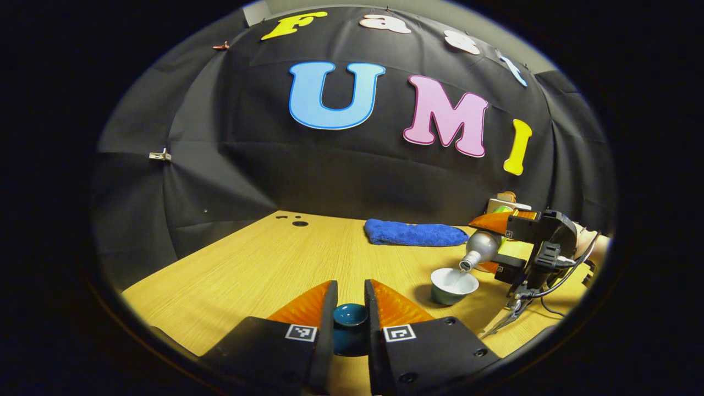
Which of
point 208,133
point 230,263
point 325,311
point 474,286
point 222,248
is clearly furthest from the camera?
point 208,133

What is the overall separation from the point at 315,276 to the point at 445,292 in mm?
215

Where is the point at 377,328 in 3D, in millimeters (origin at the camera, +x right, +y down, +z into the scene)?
(14, 73, 68)

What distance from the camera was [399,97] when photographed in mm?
494

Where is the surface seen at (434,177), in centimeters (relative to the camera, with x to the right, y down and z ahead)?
(31.6, -11.0, 60.2)

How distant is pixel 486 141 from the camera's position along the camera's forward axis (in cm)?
52.8

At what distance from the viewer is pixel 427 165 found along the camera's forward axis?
587mm

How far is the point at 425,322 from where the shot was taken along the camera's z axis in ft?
0.20

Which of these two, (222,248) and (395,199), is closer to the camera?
(222,248)

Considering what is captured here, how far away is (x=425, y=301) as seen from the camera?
0.22 meters

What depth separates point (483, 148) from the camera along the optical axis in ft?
1.77

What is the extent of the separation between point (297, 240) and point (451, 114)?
0.71m

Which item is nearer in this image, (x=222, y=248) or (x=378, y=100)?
(x=222, y=248)

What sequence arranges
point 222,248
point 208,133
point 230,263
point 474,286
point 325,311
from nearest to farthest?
point 325,311 → point 474,286 → point 230,263 → point 222,248 → point 208,133

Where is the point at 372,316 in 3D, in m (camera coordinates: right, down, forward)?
(0.012, 0.073, 0.080)

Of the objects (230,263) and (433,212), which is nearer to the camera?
(230,263)

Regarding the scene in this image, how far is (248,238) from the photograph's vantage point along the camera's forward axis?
38.7 centimetres

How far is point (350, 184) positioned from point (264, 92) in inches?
20.40

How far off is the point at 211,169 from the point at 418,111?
791mm

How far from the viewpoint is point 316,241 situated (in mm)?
444

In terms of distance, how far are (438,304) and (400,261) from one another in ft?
0.55

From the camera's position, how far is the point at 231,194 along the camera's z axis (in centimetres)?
57.0

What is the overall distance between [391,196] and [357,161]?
0.19 metres
